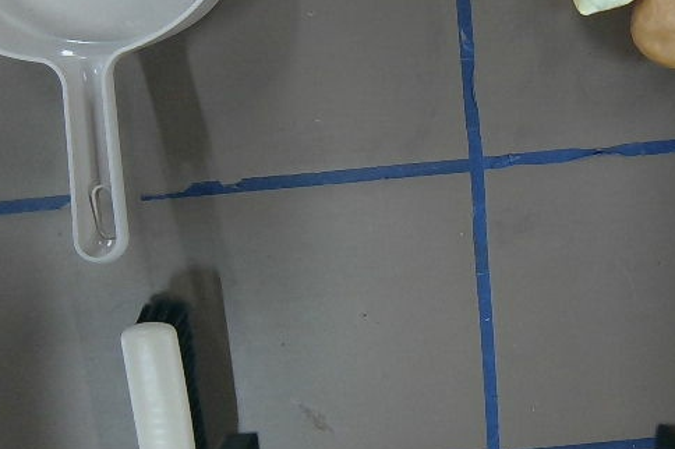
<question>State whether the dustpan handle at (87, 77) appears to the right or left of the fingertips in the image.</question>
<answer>left</answer>
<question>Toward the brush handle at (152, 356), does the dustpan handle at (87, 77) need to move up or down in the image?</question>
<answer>down</answer>
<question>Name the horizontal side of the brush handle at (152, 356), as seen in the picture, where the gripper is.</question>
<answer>right</answer>
